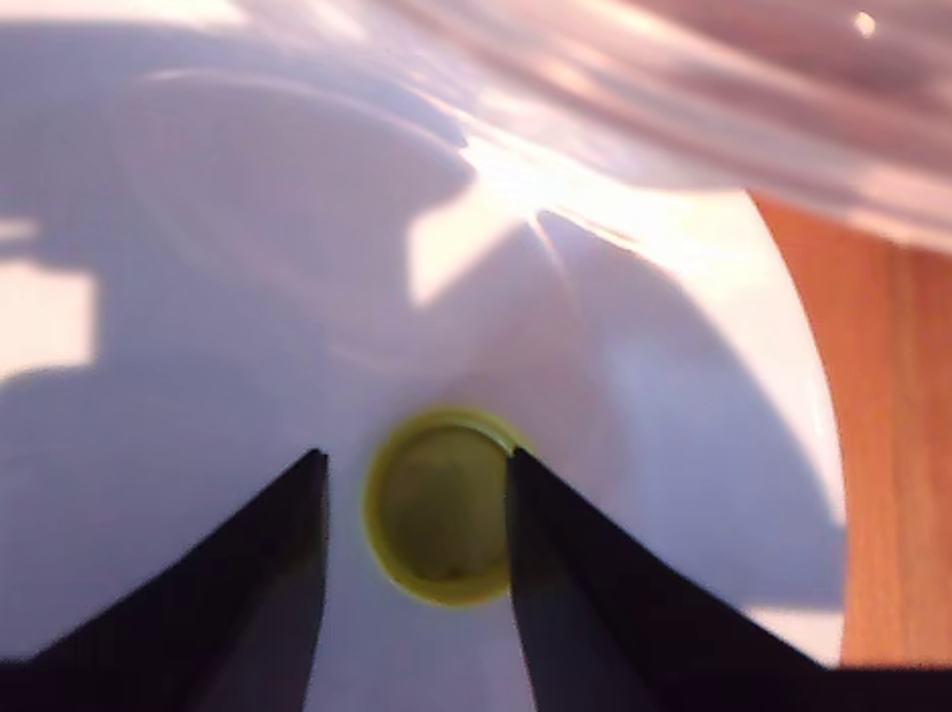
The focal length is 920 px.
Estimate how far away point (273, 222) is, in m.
0.153
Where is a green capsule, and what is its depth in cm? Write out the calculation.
Location: (445, 502)
Edges: (430, 600), (446, 408)
Span in the image = √((446 − 430)² + (600 − 408)²) = 193 px
Real span ≈ 3.0 cm
Distance = focal length × real span / span in the image = 920 × 3.0 / 193 = 14.3 cm
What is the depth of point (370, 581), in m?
0.149
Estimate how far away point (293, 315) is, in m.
0.152
